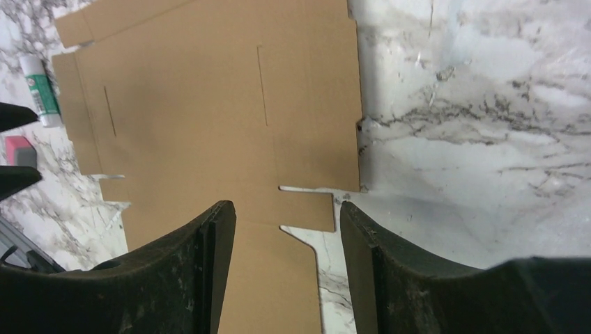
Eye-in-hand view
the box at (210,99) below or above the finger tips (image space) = above
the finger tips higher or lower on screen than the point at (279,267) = higher
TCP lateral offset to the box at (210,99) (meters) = 0.06 left
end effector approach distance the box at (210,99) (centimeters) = 10
